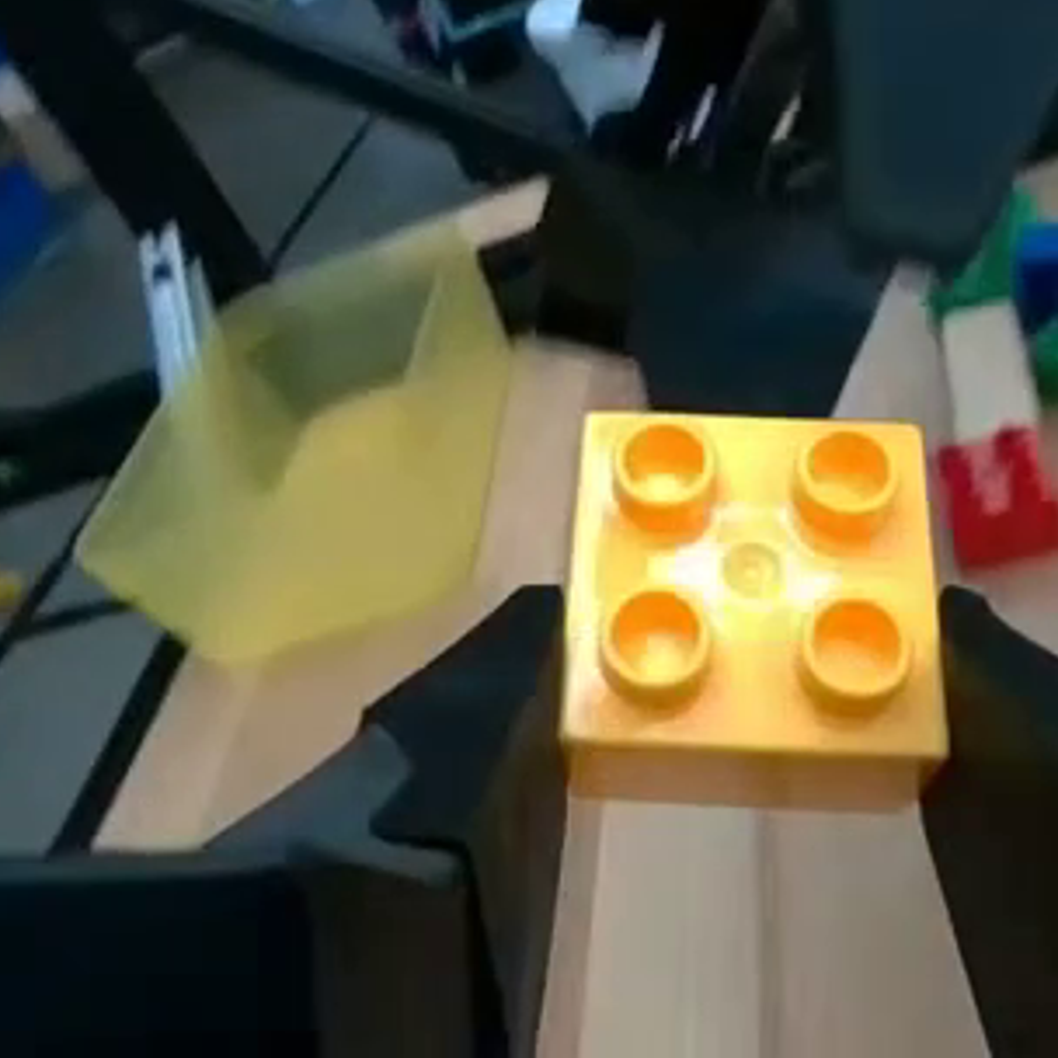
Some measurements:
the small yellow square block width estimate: 3.1 cm
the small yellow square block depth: 9.4 cm
